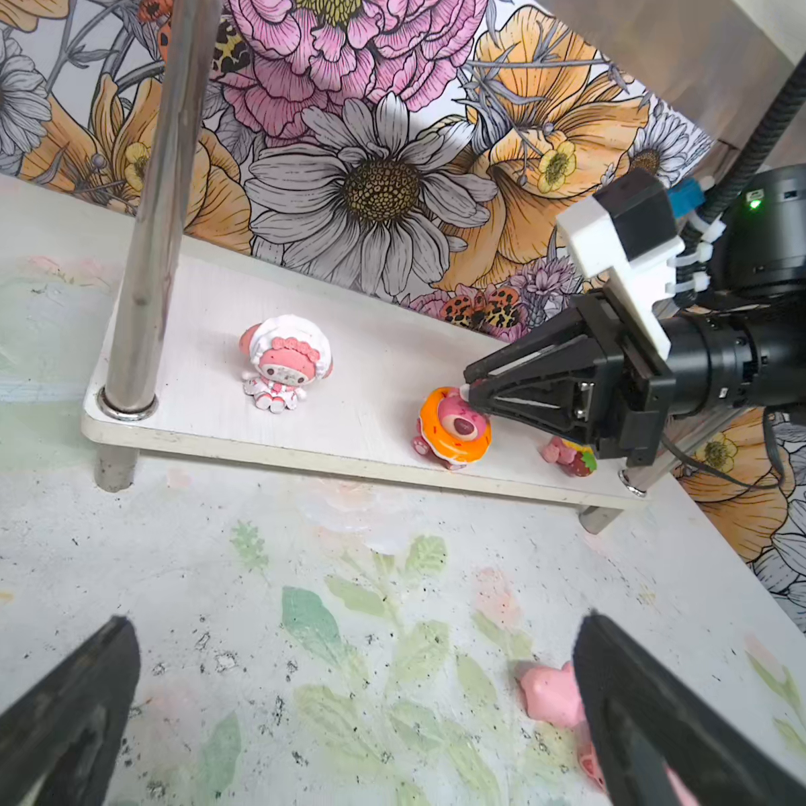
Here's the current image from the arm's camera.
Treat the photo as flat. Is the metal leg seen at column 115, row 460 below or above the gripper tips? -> Above.
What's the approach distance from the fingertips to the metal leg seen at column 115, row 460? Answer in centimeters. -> 16.2 cm.
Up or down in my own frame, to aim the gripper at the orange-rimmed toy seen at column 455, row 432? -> Down.
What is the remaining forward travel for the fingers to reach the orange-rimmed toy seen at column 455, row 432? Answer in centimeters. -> 20.4 cm.
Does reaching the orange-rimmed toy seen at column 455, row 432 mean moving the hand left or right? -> Right.
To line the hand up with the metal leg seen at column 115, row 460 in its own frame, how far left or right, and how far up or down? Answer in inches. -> Left: 5.6 in; down: 2.7 in.
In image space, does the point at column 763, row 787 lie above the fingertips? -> No.
